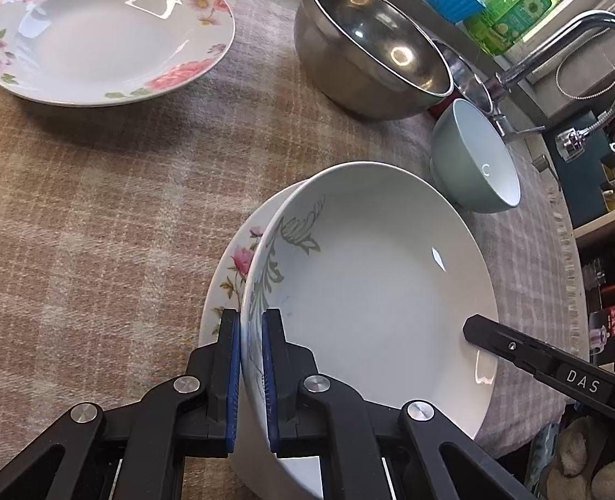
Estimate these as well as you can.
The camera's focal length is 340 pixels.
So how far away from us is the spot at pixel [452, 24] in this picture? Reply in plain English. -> Roughly 43.1 centimetres.
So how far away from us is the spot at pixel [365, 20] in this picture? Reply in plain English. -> Roughly 25.7 centimetres.
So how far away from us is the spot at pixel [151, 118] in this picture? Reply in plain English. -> Roughly 17.5 centimetres.
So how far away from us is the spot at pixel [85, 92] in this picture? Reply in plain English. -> Roughly 14.1 centimetres.
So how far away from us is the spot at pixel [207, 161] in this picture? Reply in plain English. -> Roughly 18.9 centimetres.
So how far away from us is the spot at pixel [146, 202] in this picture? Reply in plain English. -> Roughly 16.2 centimetres.
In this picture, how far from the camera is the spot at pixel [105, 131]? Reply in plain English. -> Approximately 15.9 centimetres.
